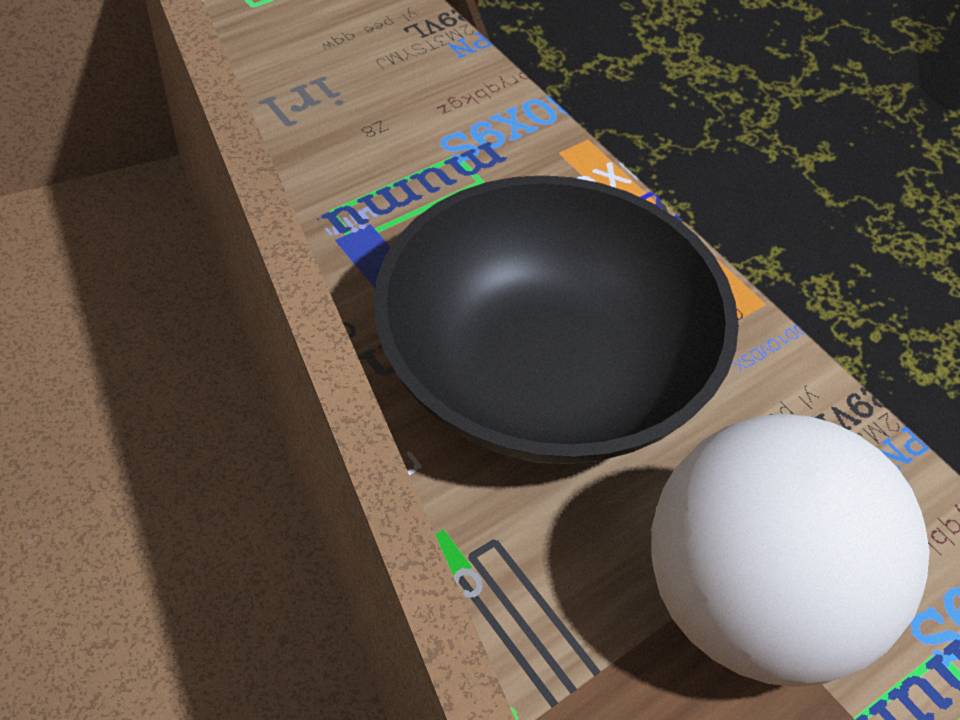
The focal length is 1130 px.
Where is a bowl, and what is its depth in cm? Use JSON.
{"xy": [555, 318], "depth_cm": 28.8}
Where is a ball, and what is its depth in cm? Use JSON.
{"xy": [789, 550], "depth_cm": 19.9}
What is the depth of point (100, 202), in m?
0.31
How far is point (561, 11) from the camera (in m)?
1.77
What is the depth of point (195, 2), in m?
0.24
